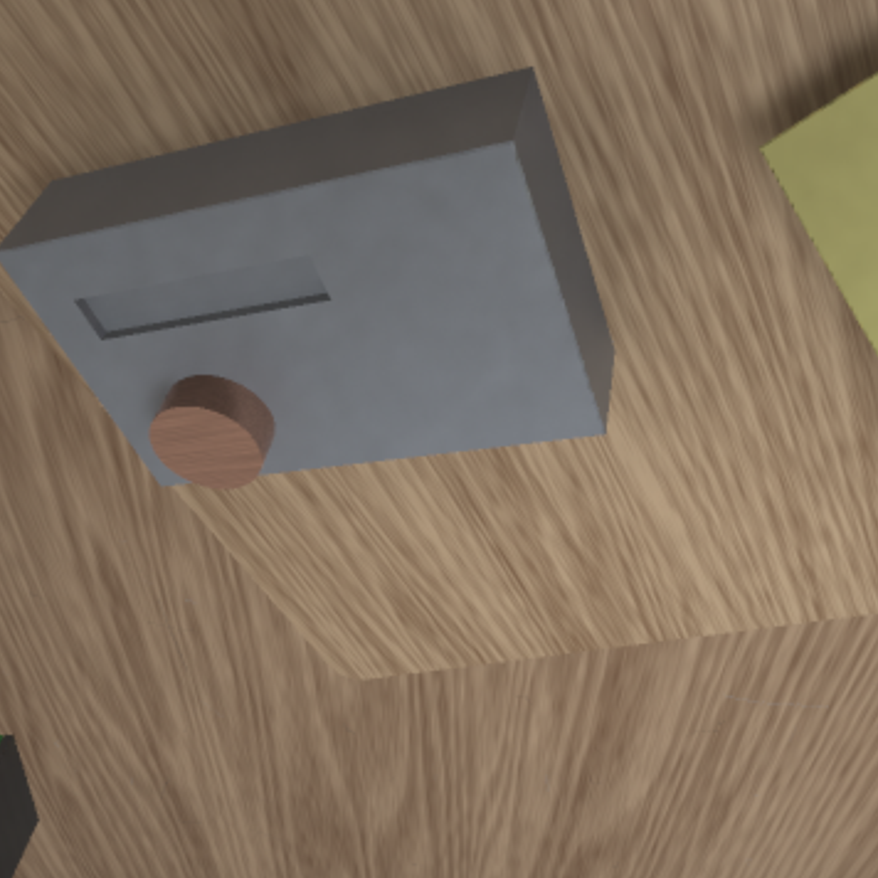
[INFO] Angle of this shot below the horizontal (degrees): 44
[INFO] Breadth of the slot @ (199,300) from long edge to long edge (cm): 1.2
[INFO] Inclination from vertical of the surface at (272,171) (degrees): 0
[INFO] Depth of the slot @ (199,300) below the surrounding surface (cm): 0.3
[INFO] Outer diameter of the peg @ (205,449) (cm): 2.7
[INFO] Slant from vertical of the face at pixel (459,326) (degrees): 90
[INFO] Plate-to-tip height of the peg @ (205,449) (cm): 1.1
